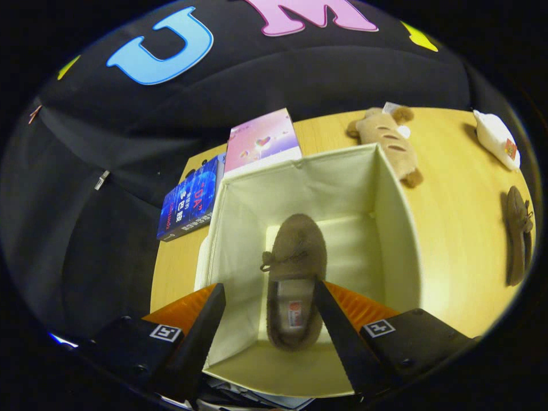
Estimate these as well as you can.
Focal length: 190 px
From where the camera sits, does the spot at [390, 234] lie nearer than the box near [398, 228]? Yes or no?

no

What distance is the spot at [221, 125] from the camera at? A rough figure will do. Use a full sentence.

The estimated depth of the spot at [221, 125] from the camera is 583 millimetres.

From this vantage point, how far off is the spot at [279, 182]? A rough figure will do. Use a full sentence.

Measured from the camera, the spot at [279, 182] is 238 millimetres away.

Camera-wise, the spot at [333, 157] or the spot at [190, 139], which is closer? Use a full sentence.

Of the spot at [333, 157] and the spot at [190, 139], nearest the camera position is the spot at [333, 157].

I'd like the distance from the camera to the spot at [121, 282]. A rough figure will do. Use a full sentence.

Seen from the camera, the spot at [121, 282] lies at a depth of 534 millimetres.

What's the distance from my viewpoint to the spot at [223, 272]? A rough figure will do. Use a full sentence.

In camera coordinates, the spot at [223, 272] has a depth of 198 millimetres.

